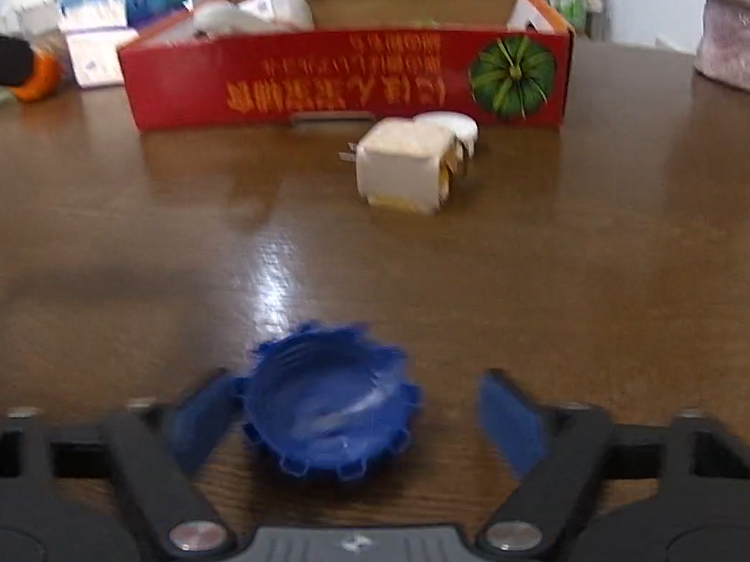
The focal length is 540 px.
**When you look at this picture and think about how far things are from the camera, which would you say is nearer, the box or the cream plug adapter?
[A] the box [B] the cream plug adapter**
B

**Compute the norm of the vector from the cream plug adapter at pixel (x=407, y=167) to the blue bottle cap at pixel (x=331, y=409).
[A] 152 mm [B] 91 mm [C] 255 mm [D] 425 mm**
A

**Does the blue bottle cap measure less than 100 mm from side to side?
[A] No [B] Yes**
B

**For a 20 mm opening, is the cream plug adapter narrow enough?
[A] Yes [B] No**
B

